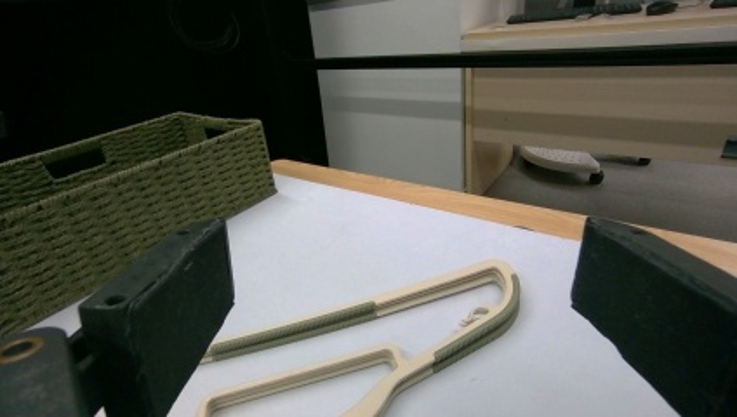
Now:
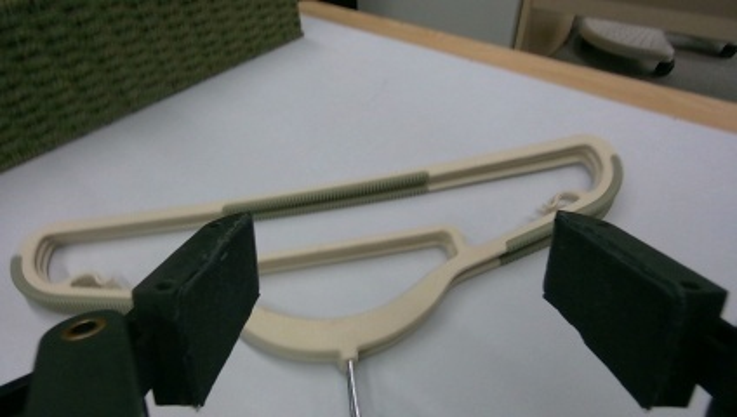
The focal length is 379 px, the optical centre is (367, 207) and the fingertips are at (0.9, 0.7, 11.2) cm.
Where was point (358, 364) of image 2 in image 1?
out of view
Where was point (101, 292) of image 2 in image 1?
out of view
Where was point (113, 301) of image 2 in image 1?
out of view
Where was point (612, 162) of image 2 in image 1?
[512, 280]
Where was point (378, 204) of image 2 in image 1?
[337, 331]
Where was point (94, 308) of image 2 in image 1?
out of view
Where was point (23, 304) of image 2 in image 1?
out of view
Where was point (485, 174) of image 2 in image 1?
[421, 298]
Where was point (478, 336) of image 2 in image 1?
out of view
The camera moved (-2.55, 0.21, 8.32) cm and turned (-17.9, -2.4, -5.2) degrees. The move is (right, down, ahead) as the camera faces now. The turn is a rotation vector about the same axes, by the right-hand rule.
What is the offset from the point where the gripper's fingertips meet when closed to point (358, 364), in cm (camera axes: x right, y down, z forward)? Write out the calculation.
In image 1: out of view, so can't triangulate
Estimated depth ~ 19.4 cm
Right of the camera = (x - centre x) * depth / focal length = (358 - 367) * 19.4 / 379 = -0.5 cm
Down from the camera = (y - centre y) * depth / focal length = (364 - 207) * 19.4 / 379 = 8.0 cm
From the fingertips = (right, down, depth) - fingertips = (-0.5, 8.0, 19.4) - (0.9, 0.7, 11.2) = (-1.4, 7.3, 8.2) cm
Between the fingers? no
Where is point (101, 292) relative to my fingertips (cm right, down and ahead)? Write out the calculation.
In image 1: out of view, so can't triangulate
Estimated depth ~ 22.3 cm
Right of the camera ~ -15.8 cm
Down from the camera ~ 5.1 cm
From the fingertips = (right, down, depth) - fingertips = (-15.8, 5.1, 22.3) - (0.9, 0.7, 11.2) = (-16.7, 4.4, 11.1) cm
Between the fingers? no
